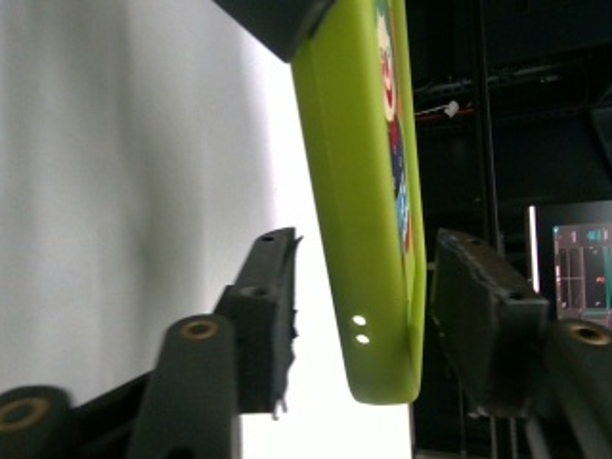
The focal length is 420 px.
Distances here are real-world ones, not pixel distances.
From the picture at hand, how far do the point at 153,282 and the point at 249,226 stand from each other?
0.064 meters

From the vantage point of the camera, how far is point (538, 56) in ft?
4.325

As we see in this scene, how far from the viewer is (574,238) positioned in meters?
1.495

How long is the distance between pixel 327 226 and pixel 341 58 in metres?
0.032

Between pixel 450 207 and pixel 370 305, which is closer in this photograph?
pixel 370 305

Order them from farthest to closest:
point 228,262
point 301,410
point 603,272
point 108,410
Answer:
point 603,272, point 301,410, point 228,262, point 108,410

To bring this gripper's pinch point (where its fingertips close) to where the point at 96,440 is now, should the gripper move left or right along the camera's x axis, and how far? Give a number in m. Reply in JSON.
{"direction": "left", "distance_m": 0.043}

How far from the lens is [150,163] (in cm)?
14.3

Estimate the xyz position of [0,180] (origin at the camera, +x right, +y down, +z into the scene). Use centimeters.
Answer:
(-7.2, -1.2, 10.1)

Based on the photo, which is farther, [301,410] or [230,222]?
[301,410]

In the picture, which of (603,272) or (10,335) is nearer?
(10,335)

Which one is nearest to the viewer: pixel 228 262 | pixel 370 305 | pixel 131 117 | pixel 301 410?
pixel 370 305

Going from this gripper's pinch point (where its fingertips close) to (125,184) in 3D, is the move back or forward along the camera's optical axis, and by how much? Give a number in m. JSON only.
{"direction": "forward", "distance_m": 0.021}

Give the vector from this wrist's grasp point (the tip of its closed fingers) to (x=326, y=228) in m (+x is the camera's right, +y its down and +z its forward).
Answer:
(-0.010, -0.007, -0.026)

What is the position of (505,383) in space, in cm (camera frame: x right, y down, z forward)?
(3.7, 2.8, 7.5)

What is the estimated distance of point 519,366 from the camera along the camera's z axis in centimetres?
7.4

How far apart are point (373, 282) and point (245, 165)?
125 millimetres

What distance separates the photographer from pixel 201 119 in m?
0.170

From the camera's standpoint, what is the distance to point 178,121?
157mm

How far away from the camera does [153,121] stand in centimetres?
14.6

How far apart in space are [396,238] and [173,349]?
0.157ft

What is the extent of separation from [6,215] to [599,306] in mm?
1841

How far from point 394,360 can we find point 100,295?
0.086 meters

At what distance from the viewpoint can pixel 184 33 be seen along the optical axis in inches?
6.42

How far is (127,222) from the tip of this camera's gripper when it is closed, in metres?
0.074

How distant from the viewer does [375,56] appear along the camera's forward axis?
77mm

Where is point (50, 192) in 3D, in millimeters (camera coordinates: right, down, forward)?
(-67, -10, 111)
